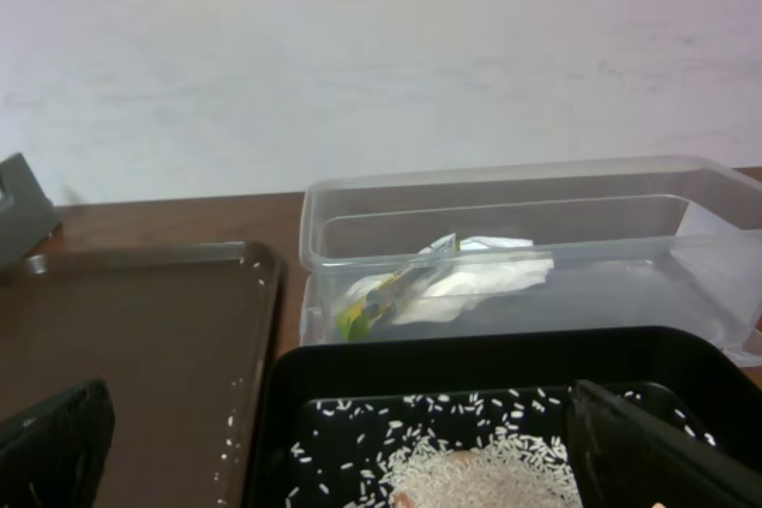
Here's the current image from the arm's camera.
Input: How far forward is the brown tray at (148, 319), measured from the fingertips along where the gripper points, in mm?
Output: About 261mm
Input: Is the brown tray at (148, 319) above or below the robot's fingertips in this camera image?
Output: Above
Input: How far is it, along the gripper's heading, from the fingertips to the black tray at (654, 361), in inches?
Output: About 6.4in
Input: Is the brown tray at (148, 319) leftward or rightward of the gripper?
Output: Left
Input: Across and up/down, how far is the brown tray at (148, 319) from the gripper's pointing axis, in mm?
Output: Left: 159mm, then down: 145mm
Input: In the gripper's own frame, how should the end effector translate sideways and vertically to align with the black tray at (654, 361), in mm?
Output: Right: 202mm, then down: 111mm
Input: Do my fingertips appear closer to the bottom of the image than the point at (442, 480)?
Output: No
